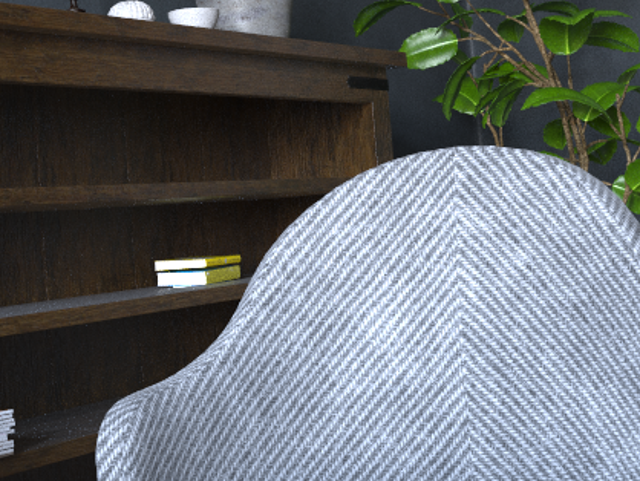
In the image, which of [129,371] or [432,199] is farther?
[129,371]

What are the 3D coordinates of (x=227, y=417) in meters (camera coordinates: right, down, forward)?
(-0.10, 0.19, 1.50)

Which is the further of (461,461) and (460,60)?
(460,60)

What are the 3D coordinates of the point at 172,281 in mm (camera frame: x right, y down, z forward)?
(-343, 92, 3195)

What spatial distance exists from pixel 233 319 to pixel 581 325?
0.39 metres

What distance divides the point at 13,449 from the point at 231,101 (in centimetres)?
145

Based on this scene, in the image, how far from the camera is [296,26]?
4.02 m

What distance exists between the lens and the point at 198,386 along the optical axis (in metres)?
1.48

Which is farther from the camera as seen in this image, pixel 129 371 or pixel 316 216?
pixel 129 371

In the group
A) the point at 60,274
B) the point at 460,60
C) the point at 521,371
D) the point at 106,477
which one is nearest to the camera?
the point at 106,477

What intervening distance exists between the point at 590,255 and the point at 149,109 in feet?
6.78

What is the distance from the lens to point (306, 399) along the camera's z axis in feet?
5.09

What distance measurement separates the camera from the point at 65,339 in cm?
309

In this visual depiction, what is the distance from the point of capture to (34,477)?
299cm

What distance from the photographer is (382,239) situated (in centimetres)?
158

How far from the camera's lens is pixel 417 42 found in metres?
3.85

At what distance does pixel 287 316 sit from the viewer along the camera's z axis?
1547 mm

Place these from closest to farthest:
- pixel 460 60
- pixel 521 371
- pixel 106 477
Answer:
1. pixel 106 477
2. pixel 521 371
3. pixel 460 60

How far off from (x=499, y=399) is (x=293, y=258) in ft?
0.92

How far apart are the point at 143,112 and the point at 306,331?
189 centimetres

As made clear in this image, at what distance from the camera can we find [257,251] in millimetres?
3719

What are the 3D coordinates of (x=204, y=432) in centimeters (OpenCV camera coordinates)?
(-12, 20, 148)

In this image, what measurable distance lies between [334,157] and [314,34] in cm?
59
